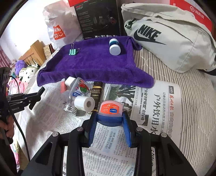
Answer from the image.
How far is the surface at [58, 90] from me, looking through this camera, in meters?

0.221

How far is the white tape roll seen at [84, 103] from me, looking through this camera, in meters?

0.141

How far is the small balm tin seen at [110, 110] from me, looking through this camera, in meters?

0.111

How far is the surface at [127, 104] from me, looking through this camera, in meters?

0.166

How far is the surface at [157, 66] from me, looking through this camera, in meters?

0.215

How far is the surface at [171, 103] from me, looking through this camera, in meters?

0.142

